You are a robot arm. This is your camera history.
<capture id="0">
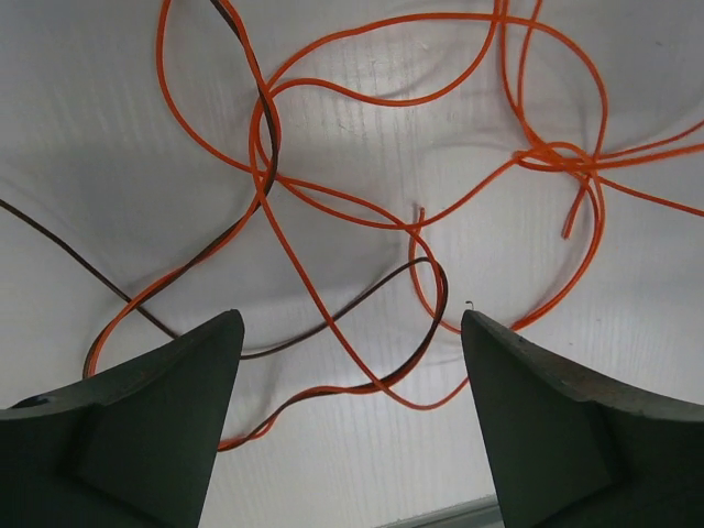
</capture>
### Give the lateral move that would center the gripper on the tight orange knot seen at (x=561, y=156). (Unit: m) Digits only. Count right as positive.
0.08

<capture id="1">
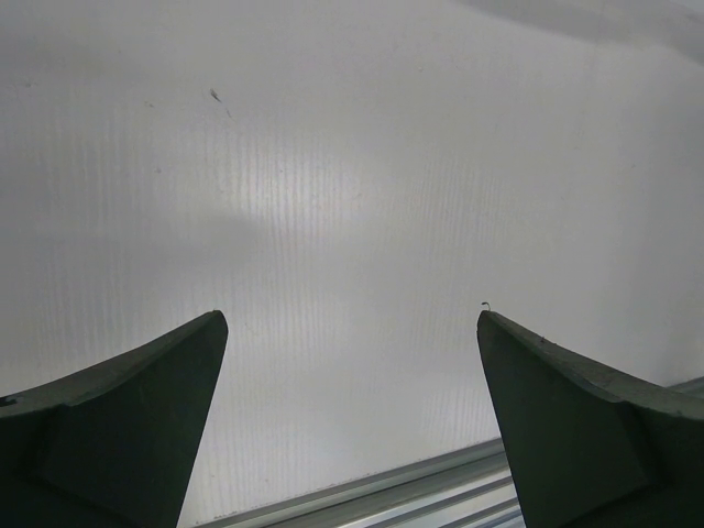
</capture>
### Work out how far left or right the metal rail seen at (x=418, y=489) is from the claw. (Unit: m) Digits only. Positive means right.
0.06

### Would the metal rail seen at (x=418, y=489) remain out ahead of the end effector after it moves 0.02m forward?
No

